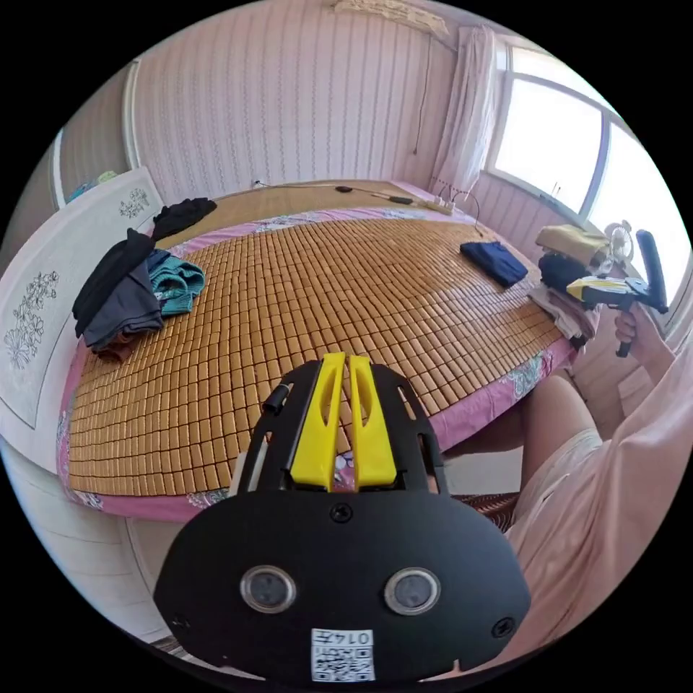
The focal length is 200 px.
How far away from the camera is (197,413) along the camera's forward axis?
0.362 meters

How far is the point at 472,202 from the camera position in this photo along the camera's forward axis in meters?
1.666

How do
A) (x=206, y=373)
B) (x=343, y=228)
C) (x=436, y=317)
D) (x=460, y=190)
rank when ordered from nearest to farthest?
1. (x=206, y=373)
2. (x=436, y=317)
3. (x=343, y=228)
4. (x=460, y=190)

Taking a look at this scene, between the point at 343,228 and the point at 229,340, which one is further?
the point at 343,228

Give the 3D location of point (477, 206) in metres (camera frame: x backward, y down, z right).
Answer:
(-1.639, -1.635, 1.424)

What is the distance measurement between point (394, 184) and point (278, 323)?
2267 mm

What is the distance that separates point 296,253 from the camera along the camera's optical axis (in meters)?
0.732

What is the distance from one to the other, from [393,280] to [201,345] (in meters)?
0.630

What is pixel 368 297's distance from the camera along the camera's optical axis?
60.5 centimetres

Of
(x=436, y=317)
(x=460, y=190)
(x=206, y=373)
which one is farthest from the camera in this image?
(x=460, y=190)

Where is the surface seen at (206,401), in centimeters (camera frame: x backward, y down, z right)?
(-38.0, 10.8, -32.0)

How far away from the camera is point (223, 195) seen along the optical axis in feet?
4.722

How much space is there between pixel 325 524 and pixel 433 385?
1.471ft

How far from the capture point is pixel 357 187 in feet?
4.950

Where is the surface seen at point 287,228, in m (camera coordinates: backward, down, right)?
(-0.886, -0.627, -0.316)

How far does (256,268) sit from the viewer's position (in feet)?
2.187

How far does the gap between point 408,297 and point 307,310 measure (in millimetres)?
316

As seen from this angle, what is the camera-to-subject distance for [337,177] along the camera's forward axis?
66.38 inches

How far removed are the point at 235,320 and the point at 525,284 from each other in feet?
4.223

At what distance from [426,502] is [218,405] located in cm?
45.7

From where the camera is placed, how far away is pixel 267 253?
72.9 cm

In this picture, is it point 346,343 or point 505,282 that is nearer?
point 346,343

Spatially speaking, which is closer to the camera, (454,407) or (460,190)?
(454,407)
